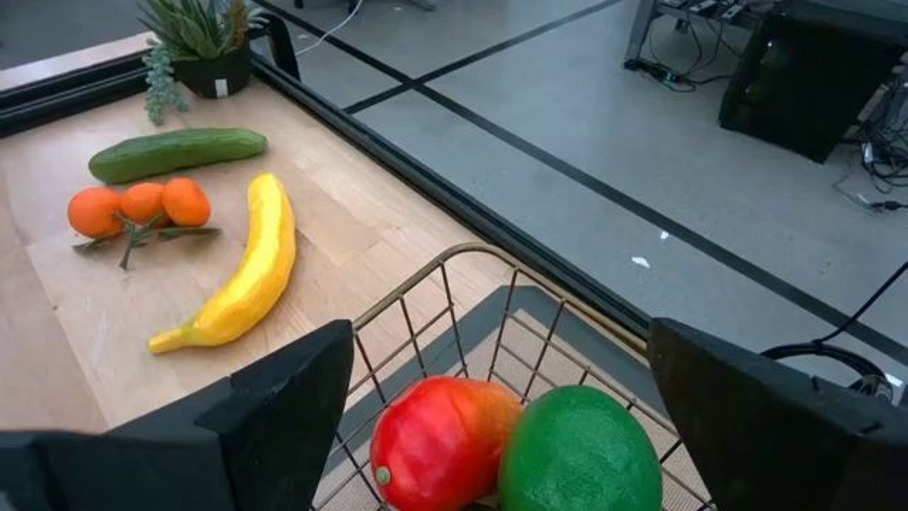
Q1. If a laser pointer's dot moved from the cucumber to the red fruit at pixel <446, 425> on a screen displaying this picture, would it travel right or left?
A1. Right.

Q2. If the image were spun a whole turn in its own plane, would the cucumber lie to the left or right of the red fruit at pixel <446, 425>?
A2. Left.

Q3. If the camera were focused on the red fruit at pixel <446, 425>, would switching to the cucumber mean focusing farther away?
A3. Yes.

